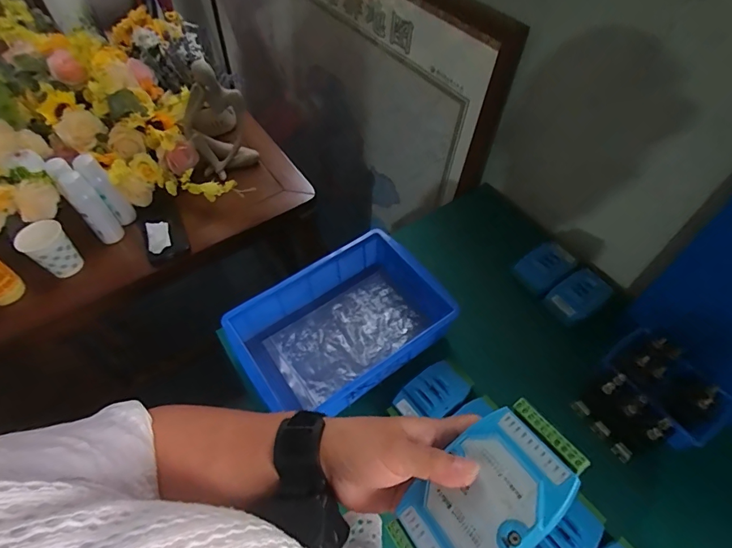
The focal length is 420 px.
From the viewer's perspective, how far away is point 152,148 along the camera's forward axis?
87.4 cm

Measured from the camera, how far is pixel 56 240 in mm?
749

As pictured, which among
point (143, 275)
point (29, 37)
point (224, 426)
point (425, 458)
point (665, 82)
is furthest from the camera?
point (29, 37)

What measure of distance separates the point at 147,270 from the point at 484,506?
72.7 centimetres

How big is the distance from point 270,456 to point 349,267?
43.3 cm

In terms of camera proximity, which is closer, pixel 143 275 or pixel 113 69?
pixel 143 275

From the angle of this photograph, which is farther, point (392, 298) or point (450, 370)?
point (392, 298)

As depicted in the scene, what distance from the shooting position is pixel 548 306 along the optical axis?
2.287 feet

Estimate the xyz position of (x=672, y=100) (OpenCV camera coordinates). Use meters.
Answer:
(0.403, -0.228, 0.551)

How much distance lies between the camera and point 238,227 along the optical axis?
2.808 ft

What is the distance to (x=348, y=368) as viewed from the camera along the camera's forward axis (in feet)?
2.059

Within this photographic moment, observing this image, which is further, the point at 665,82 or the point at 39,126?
the point at 39,126

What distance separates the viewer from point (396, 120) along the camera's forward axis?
3.252 ft

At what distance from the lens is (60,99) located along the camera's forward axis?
871mm

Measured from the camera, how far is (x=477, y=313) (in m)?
0.739

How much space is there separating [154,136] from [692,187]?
947 millimetres

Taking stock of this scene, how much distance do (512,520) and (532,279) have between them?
0.527 m

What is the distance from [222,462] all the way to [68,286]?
0.695m

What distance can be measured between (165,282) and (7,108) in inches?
16.15

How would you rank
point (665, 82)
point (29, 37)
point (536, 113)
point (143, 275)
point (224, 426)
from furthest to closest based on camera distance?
point (29, 37) > point (143, 275) > point (536, 113) > point (665, 82) > point (224, 426)

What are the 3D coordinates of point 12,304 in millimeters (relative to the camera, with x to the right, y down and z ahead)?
(-648, 56, 770)

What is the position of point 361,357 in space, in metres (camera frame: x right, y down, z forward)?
(-0.007, 0.127, 0.639)

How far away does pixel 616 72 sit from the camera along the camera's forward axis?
23.08 inches
